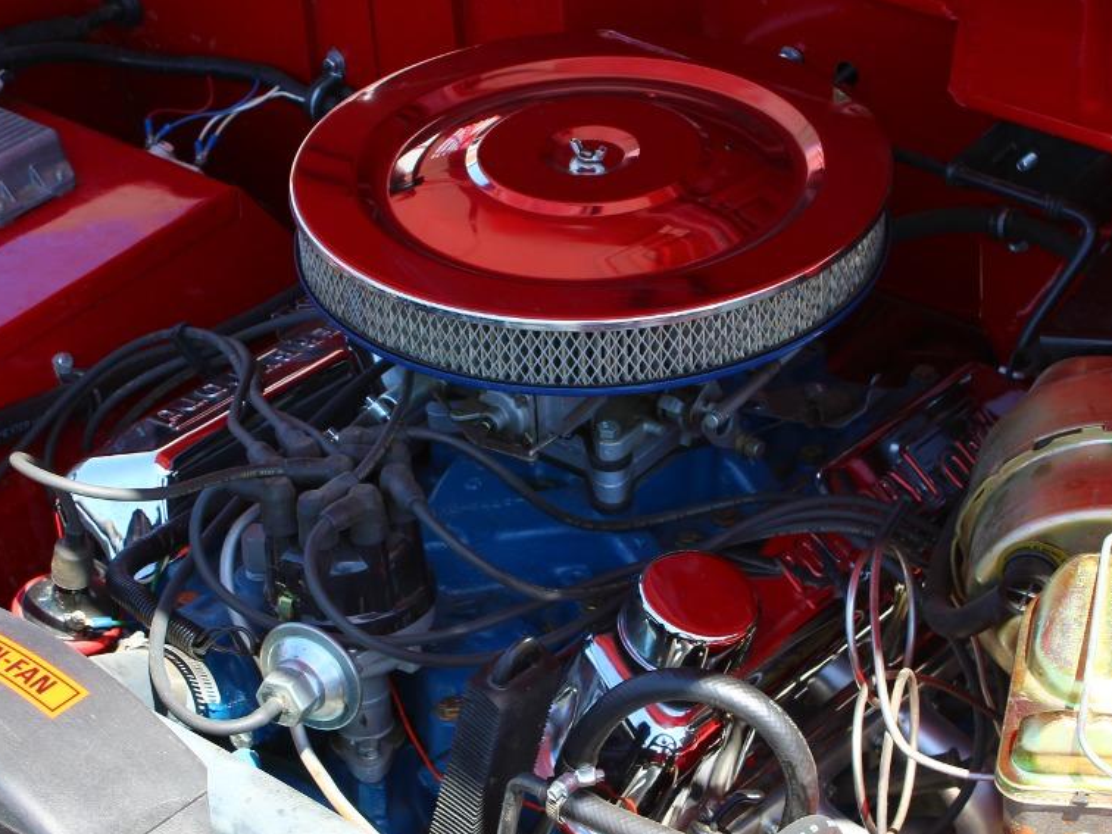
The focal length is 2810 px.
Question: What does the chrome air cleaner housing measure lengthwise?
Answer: roughly 0.34 metres

